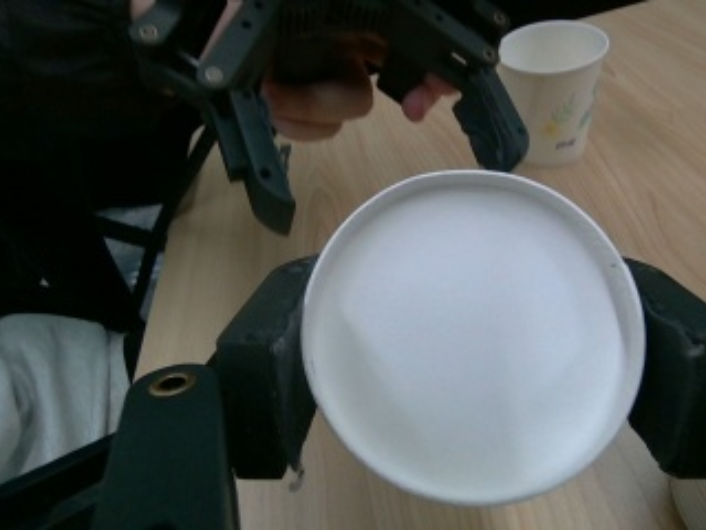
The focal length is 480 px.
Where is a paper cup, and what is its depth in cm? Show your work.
Location: (473, 325)
Endpoints: (303, 337), (643, 337)
Span in the image = 643 - 303 = 340 px
Real span ≈ 5.3 cm
Depth = focal length · real span / span in the image = 480 · 5.3 / 340 = 7.5 cm
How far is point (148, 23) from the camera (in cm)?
14.5
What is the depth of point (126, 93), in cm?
26.7
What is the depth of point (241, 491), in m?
0.23
